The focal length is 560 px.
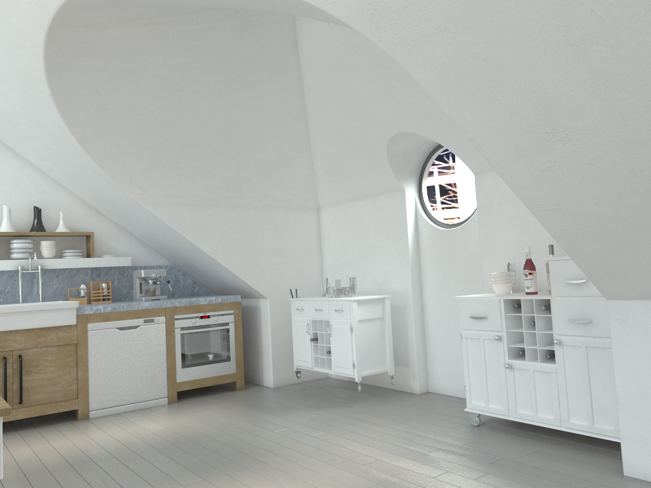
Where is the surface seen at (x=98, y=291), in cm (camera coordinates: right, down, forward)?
(-231, 66, 573)

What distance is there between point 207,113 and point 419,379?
3.01 meters

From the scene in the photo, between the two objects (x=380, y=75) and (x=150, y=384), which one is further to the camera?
(x=150, y=384)

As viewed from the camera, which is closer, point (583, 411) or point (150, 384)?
point (583, 411)

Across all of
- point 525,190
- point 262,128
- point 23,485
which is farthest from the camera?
point 262,128

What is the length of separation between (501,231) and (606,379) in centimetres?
146

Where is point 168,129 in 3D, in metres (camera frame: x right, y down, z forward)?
(-1.33, -0.83, 4.78)

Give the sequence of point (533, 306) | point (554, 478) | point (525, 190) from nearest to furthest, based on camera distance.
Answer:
point (525, 190) → point (554, 478) → point (533, 306)

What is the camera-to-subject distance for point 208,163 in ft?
17.2

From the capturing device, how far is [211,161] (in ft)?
17.2

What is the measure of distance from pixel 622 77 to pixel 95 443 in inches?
159

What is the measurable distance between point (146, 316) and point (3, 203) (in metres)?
1.83

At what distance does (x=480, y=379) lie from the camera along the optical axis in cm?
393

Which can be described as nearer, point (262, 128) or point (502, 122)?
point (502, 122)

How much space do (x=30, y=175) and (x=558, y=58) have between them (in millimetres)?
5293

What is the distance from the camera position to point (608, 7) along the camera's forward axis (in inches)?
66.7

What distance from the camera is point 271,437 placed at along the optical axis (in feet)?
13.1

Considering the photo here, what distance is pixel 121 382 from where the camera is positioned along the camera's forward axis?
199 inches

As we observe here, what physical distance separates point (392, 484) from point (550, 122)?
2.01 meters

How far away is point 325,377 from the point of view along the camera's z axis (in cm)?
618

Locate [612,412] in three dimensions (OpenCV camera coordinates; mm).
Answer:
(1628, 1053, 3196)

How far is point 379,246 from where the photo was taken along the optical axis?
18.2 ft

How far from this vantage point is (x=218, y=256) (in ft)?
18.3
